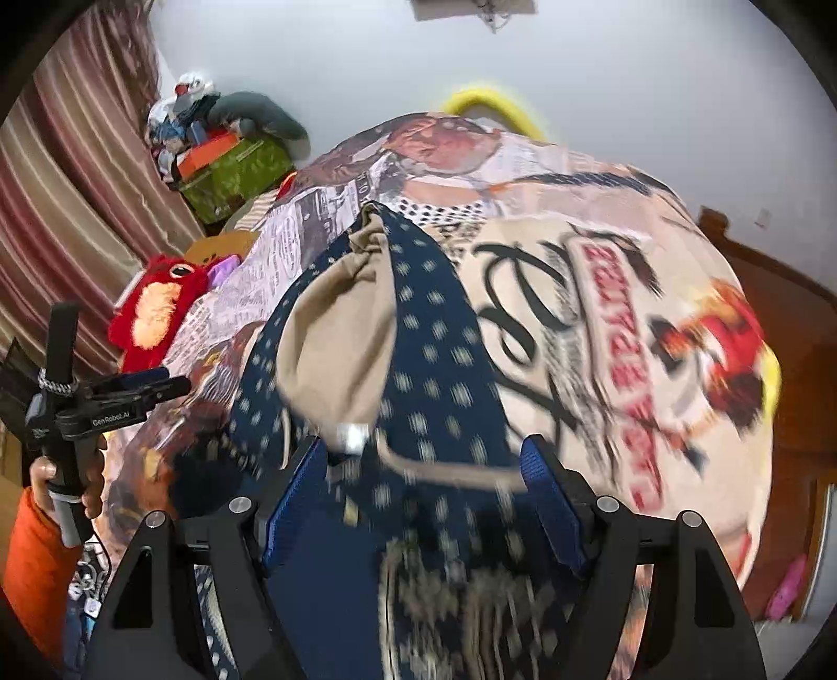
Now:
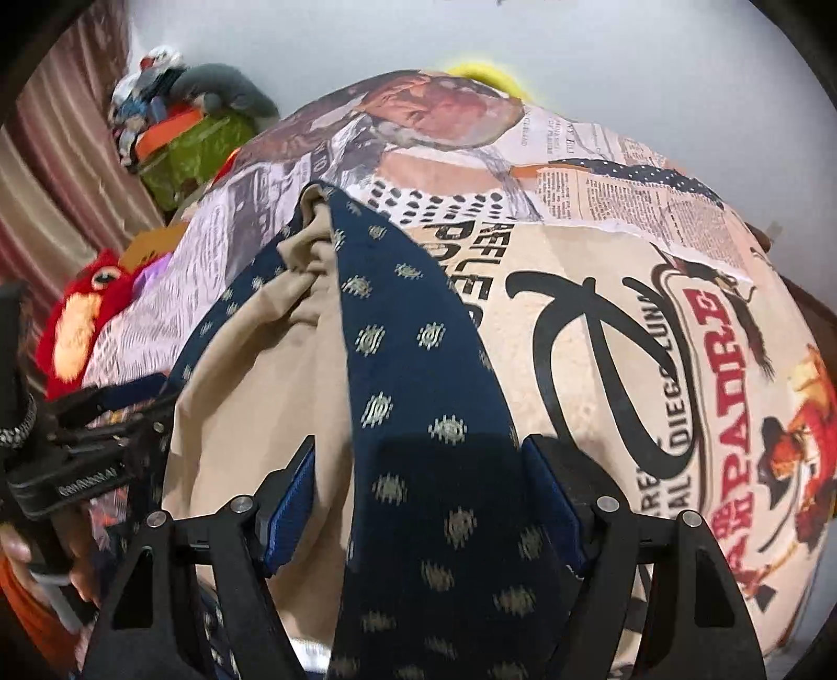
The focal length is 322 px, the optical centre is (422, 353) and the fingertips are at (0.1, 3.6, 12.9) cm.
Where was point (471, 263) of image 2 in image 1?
[456, 243]
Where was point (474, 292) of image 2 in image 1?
[455, 255]
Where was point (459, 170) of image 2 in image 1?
[455, 190]
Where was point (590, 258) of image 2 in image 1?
[523, 234]
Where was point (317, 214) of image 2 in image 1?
[372, 219]
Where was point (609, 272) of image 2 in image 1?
[531, 239]
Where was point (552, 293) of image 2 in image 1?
[496, 252]
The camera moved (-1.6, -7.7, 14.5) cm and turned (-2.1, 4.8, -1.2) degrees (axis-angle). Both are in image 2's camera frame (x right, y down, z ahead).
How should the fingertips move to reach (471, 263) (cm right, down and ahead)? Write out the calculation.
Match in image 1: (456, 243)
Lens distortion: small
Corrected for the turn = (456, 243) rotated by (2.1, -4.8, 1.2) degrees = (432, 231)
Shift in x = 432 - 471 = -39 px
Pixels from centre = 432 - 422 = 10 px
Depth = (focal length * move right - pixels from centre * move ahead) / shift = (322 * (-1.6) - 10 * 14.5) / (-39) = (-515.2 - 145) / (-39) = -660.2 / (-39) = 16.9 cm
Right of the camera ~ 2.7 cm
Down from the camera ~ -4.9 cm
Offset = (right, down, depth) - fingertips = (2.7, -4.9, 16.9) - (0.1, 3.6, 12.9) = (2.6, -8.5, 4.0) cm
If I closed now, would that point be between the fingertips? no
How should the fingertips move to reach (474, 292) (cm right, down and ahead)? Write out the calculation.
Match in image 1: (455, 255)
Lens distortion: too large to triangulate
Depth by eye ~ 15.5 cm
Right of the camera = (x - centre x) * depth / focal length = (474 - 422) * 15.5 / 322 = 2.5 cm
Down from the camera = (y - centre y) * depth / focal length = (292 - 353) * 15.5 / 322 = -2.9 cm
Offset = (right, down, depth) - fingertips = (2.5, -2.9, 15.5) - (0.1, 3.6, 12.9) = (2.4, -6.5, 2.6) cm
If I closed now, would that point be between the fingertips? no
